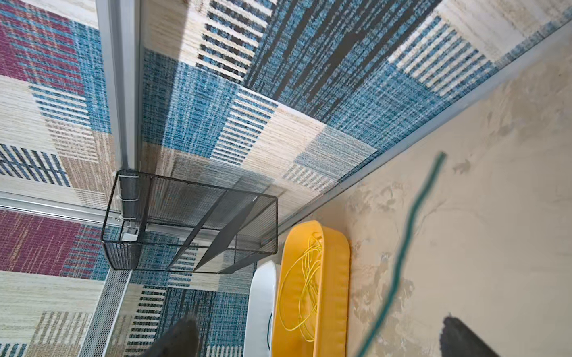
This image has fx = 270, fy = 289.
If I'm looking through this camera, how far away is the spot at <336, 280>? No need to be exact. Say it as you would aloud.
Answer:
four hundred twenty-eight millimetres
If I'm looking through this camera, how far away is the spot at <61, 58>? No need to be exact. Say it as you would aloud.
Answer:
three hundred seventy-seven millimetres
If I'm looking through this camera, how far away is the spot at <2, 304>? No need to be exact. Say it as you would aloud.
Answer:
seven hundred fourteen millimetres
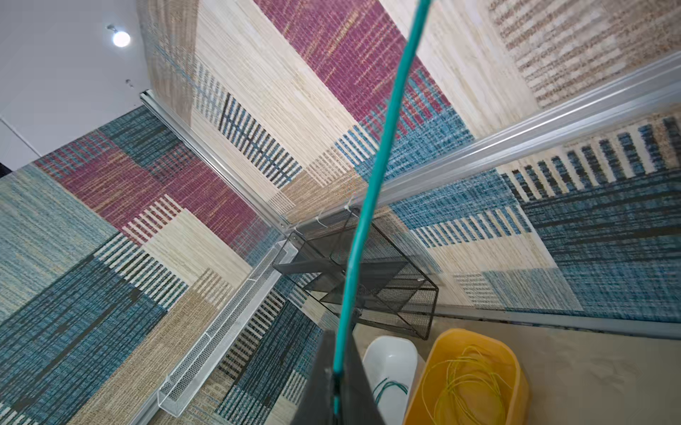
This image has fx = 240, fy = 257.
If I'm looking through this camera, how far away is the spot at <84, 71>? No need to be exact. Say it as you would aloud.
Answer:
five hundred three millimetres
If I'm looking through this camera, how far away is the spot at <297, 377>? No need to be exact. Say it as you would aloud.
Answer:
seven hundred sixty-five millimetres
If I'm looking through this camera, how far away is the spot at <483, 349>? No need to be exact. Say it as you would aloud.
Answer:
four hundred seventy-two millimetres
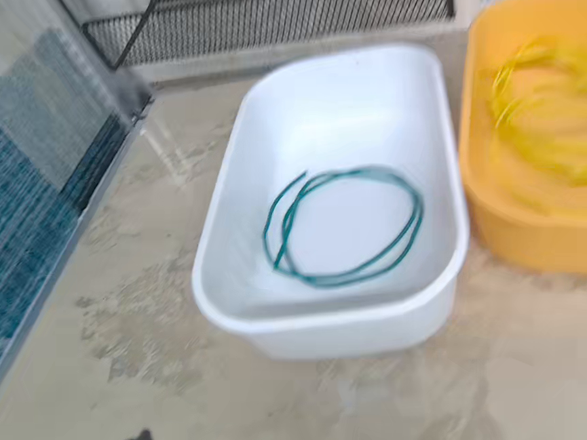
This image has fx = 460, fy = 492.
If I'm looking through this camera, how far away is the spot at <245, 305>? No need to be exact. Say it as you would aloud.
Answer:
three hundred eleven millimetres
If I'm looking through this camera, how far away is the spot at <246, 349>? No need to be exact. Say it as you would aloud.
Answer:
three hundred seventeen millimetres
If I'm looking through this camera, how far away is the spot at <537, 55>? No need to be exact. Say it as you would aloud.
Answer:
three hundred seventy-five millimetres
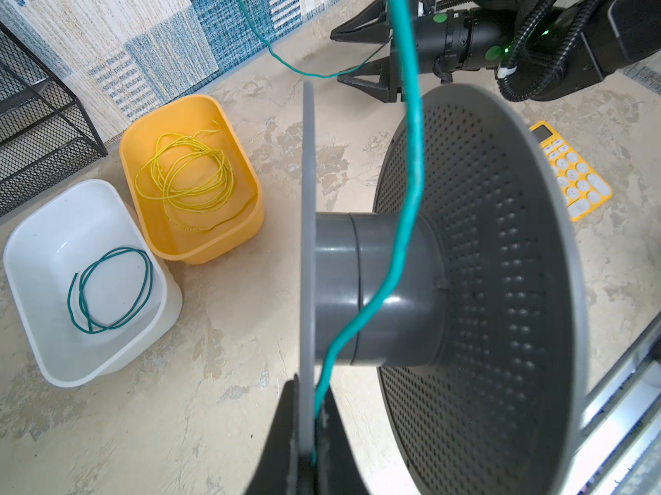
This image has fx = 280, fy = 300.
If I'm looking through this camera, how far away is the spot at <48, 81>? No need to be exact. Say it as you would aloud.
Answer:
three hundred fifty-seven millimetres
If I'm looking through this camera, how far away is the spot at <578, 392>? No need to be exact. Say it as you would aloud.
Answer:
seventy millimetres
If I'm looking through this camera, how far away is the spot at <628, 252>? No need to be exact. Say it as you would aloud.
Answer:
four hundred four millimetres
